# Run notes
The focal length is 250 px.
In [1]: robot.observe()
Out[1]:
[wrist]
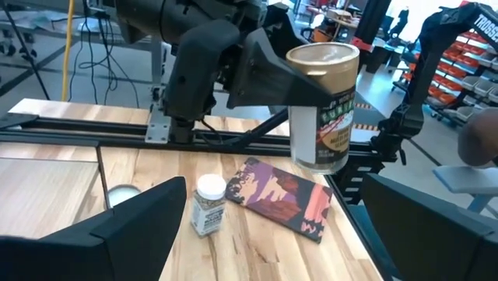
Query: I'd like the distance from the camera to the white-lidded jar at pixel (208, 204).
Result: roughly 0.393 metres
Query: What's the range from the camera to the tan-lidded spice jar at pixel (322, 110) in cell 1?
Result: roughly 0.206 metres
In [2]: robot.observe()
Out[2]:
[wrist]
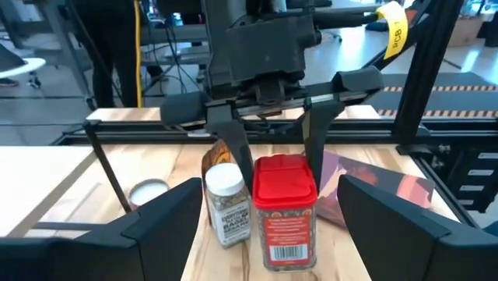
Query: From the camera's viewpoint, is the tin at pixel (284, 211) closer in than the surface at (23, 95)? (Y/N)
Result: Y
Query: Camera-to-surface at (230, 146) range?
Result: roughly 0.215 metres
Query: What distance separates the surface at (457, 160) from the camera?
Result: roughly 0.514 metres
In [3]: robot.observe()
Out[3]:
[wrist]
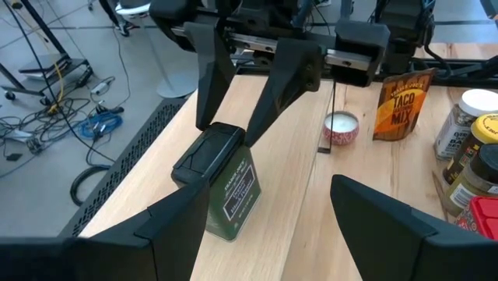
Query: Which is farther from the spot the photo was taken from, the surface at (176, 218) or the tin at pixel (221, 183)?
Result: the tin at pixel (221, 183)
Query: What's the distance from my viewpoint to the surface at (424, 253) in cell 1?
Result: roughly 0.073 metres
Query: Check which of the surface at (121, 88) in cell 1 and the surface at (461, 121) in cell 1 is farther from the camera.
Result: the surface at (461, 121) in cell 1
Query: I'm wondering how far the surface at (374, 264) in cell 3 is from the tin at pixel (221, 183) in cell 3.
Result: roughly 0.112 metres
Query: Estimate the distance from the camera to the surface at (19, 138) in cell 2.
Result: roughly 2.003 metres
